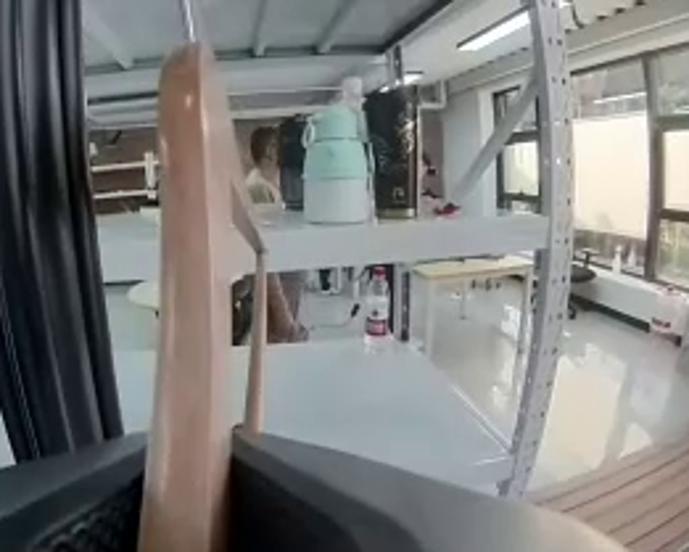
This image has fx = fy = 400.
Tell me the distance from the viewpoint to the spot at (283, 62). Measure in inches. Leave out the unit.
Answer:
38.9
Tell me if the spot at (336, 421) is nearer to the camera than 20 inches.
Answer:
No
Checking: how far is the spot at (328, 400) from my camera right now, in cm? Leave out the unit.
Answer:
91.8
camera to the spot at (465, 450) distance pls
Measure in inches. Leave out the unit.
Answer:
29.4
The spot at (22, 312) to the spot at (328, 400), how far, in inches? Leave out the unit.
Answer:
33.8
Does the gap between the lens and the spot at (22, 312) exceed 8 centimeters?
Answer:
Yes
